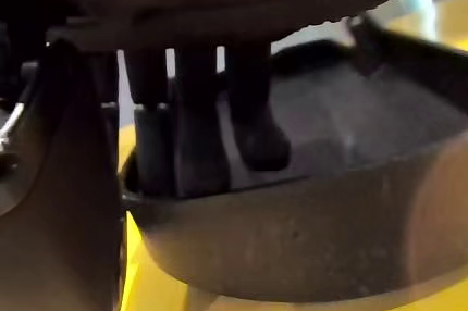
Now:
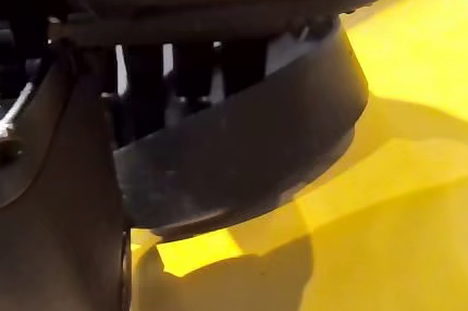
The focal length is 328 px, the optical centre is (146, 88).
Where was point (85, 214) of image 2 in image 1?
on the gripper
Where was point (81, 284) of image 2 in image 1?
on the gripper
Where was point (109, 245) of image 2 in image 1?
on the gripper
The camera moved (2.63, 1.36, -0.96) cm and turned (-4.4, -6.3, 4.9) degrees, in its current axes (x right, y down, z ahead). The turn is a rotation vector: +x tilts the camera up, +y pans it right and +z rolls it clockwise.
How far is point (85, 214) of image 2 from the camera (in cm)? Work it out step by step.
Match in image 1: it moves with the camera, so can't triangulate
Depth ≈ 6.2 cm
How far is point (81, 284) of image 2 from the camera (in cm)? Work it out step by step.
Match in image 1: it moves with the camera, so can't triangulate
Depth ≈ 6.1 cm
